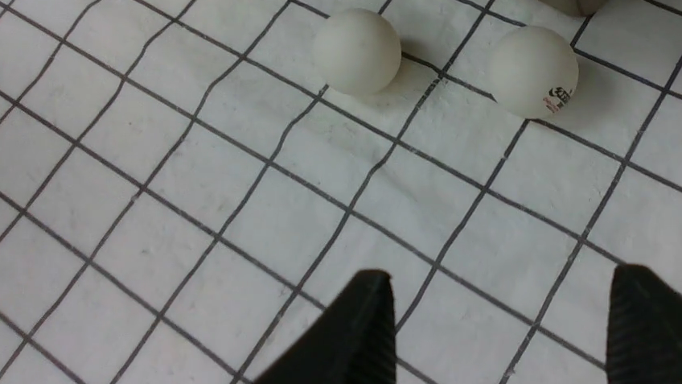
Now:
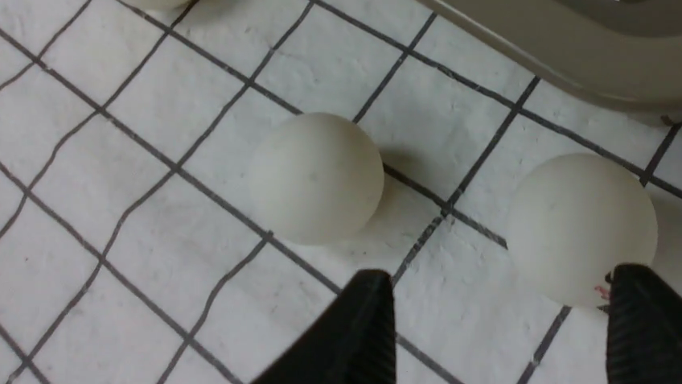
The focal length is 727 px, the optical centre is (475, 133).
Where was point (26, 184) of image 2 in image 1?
[123, 73]
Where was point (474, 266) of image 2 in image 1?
[462, 106]
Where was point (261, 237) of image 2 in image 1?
[313, 98]
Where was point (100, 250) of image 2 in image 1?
[192, 112]
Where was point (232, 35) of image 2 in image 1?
out of view
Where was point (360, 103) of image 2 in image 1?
[375, 10]
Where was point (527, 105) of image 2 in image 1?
[492, 8]
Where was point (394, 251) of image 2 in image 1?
[409, 101]
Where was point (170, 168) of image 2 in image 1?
[238, 57]
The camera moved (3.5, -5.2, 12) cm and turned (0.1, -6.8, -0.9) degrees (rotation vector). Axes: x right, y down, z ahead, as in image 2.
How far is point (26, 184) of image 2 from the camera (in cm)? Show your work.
In image 1: (123, 73)
Lens distortion: small
With the camera's turn undone = (123, 73) rotated by (-0.1, 6.8, 0.9) degrees = (225, 73)
Disparity in x = 225 − 26 = 199 px
Pixels from centre = 225 − 475 = -250 px
Depth = (focal length × move right − pixels from centre × move ahead) / disparity = (727 × 3.5 − (-250) × 12) / 199 = (2544.5 − (-3000)) / 199 = 5544.5 / 199 = 27.9 cm
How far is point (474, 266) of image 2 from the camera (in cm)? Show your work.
In image 1: (462, 106)
Lens distortion: small
With the camera's turn undone = (462, 106) rotated by (-0.1, 6.8, 0.9) degrees = (549, 108)
Disparity in y = 108 − 266 = -158 px
Pixels from centre = 108 − 133 = -25 px
Depth = (focal length × move down − pixels from centre × move ahead) / disparity = (727 × (-5.2) − (-25) × 12) / (-158) = (-3780.4 − (-300)) / (-158) = -3480.4 / (-158) = 22.0 cm
